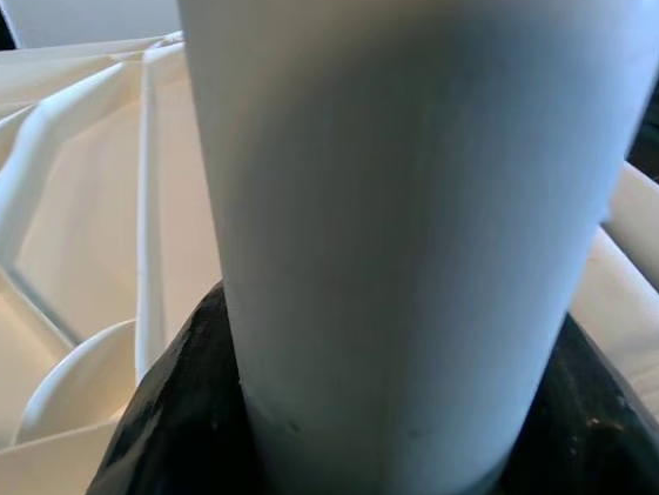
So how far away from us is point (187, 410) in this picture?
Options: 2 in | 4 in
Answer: 2 in
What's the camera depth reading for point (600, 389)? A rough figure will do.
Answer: 2 in
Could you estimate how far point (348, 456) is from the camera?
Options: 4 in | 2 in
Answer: 2 in
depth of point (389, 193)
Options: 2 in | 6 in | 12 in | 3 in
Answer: 2 in
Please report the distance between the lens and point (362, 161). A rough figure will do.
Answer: 2 in
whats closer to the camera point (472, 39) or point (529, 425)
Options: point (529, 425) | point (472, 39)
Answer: point (472, 39)
